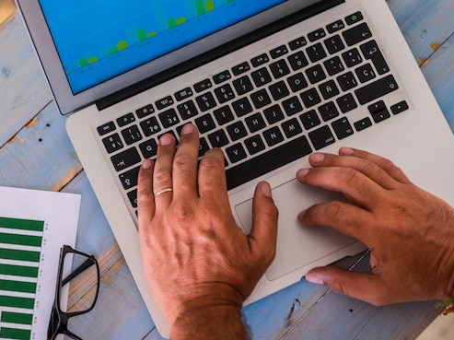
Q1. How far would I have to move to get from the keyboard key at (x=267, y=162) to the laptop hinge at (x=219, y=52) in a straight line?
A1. Roughly 11.3 centimeters

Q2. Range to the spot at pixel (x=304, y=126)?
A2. Roughly 84.0 centimeters

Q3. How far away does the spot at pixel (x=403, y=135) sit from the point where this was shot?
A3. Roughly 84.6 centimeters

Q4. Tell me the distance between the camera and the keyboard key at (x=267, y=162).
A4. Roughly 83.5 centimeters

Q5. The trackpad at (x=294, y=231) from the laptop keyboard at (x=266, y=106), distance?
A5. Roughly 11.8 centimeters

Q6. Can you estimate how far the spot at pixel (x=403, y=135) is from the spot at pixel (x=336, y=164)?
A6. Roughly 7.3 centimeters

